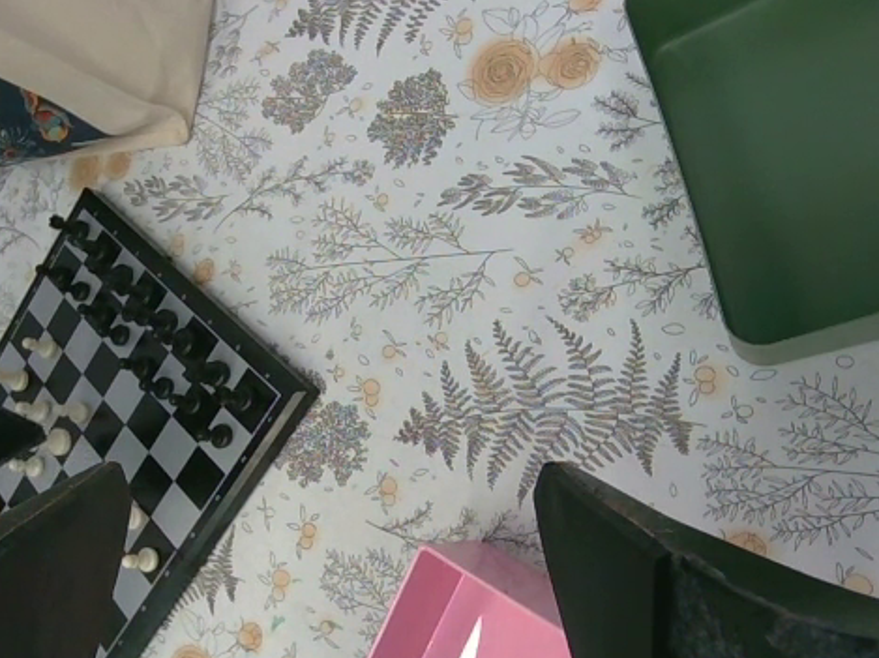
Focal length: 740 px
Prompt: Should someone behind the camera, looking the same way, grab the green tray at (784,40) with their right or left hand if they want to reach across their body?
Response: left

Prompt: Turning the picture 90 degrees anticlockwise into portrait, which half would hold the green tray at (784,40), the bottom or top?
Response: top

